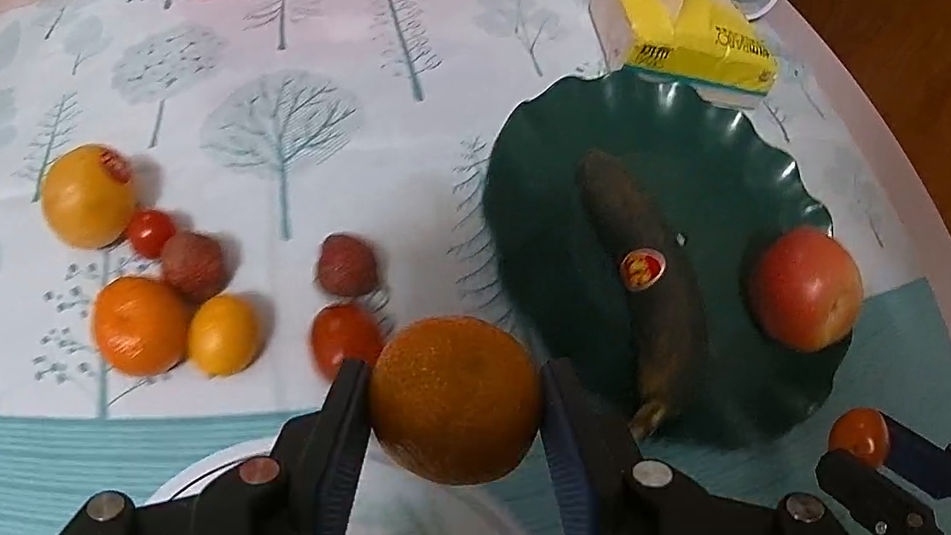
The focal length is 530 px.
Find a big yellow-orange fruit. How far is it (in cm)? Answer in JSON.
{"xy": [452, 385], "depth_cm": 10.1}
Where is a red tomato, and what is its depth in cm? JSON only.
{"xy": [803, 284], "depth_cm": 22.2}
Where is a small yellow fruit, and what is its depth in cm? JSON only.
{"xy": [225, 331], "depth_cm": 20.2}
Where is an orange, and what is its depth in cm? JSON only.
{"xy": [140, 319], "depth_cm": 19.1}
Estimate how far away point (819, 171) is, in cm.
35.1
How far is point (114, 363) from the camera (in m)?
0.190
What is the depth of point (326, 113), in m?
0.306
